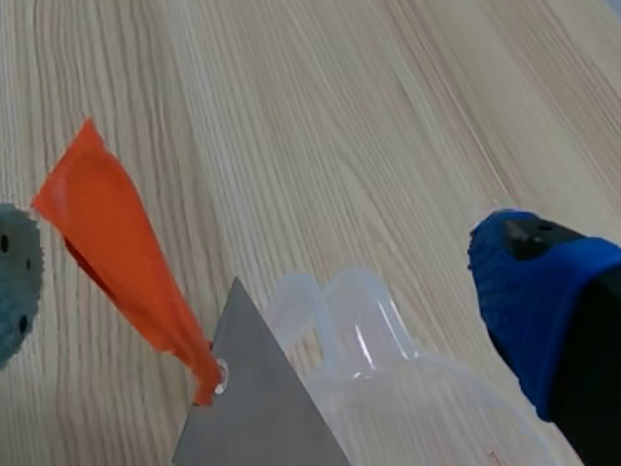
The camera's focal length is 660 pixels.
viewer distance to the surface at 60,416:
24.0 centimetres
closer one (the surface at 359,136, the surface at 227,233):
the surface at 227,233
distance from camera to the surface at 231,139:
34.2 centimetres
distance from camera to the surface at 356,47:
41.8 centimetres
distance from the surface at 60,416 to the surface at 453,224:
21.5 centimetres
